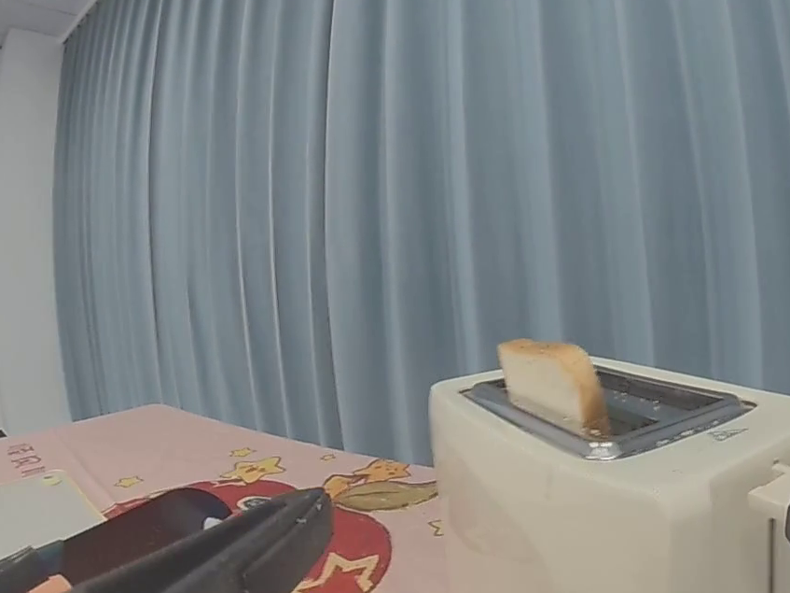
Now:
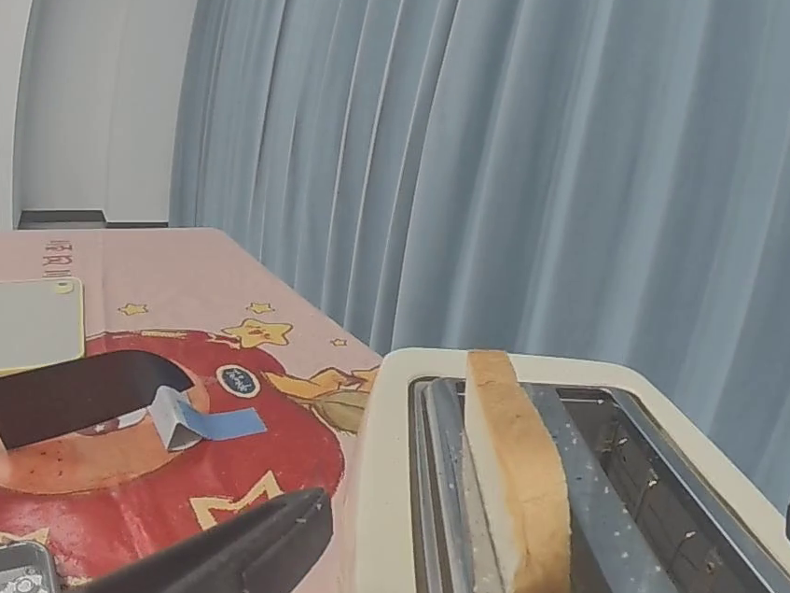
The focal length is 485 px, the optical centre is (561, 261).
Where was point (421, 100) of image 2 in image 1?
[313, 237]
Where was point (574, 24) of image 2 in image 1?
[435, 136]
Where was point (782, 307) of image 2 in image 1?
[680, 314]
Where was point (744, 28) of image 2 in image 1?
[578, 103]
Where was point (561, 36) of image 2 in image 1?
[426, 149]
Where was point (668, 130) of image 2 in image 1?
[541, 203]
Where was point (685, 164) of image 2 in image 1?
[563, 227]
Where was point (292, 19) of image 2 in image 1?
[160, 189]
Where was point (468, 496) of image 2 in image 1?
[535, 411]
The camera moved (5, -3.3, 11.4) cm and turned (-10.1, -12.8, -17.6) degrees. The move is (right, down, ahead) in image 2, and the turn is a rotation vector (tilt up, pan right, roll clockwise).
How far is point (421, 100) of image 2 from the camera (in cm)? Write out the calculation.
Match in image 1: (313, 237)
Lens distortion: too large to triangulate
Estimated depth ≈ 117.5 cm
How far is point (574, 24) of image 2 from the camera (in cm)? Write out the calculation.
Match in image 1: (435, 136)
Lens distortion: too large to triangulate
Estimated depth ≈ 98.8 cm
